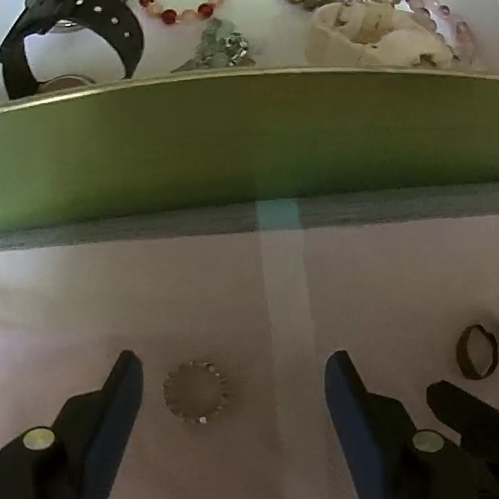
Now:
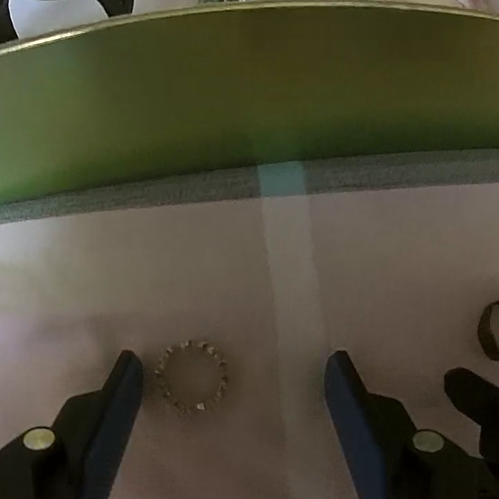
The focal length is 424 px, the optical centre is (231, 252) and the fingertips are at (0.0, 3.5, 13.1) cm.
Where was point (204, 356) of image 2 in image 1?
[206, 374]
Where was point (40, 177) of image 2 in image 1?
[54, 208]
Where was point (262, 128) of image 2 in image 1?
[261, 168]
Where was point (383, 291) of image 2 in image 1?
[369, 315]
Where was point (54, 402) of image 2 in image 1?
[57, 405]
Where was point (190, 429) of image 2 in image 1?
[192, 440]
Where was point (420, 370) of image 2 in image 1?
[406, 385]
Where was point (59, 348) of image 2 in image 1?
[70, 364]
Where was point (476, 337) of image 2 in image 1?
[454, 358]
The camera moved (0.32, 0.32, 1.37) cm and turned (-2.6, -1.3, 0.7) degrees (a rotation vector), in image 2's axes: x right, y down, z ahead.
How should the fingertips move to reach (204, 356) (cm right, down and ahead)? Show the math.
Same point in image 1: (206, 374)
Lens distortion: small
Without the rotation = (206, 374) rotated by (2.6, 1.3, -0.7) degrees = (217, 354)
Parallax in x = 217 - 204 = 13 px
Pixels from centre = 217 - 231 = -14 px
Depth = (focal length * move right - pixels from centre * move ahead) / parallax = (424 * 0.32 - (-14) * 1.37) / 13 = (135.68 - (-19.18)) / 13 = 154.86 / 13 = 11.9 cm
Right of the camera = (x - centre x) * depth / focal length = (204 - 231) * 11.9 / 424 = -0.8 cm
Down from the camera = (y - centre y) * depth / focal length = (356 - 252) * 11.9 / 424 = 2.9 cm
From the fingertips = (right, down, depth) - fingertips = (-0.8, 2.9, 11.9) - (0.0, 3.5, 13.1) = (-0.8, -0.6, -1.2) cm
Would closing now pinch that exact spot? yes
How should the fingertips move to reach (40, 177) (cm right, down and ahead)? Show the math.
Same point in image 1: (54, 208)
Lens distortion: too large to triangulate
Depth ≈ 12.6 cm
Right of the camera ≈ -6.2 cm
Down from the camera ≈ -2.4 cm
From the fingertips = (right, down, depth) - fingertips = (-6.2, -2.4, 12.6) - (0.0, 3.5, 13.1) = (-6.2, -5.9, -0.5) cm
Would closing now pinch that exact spot? no
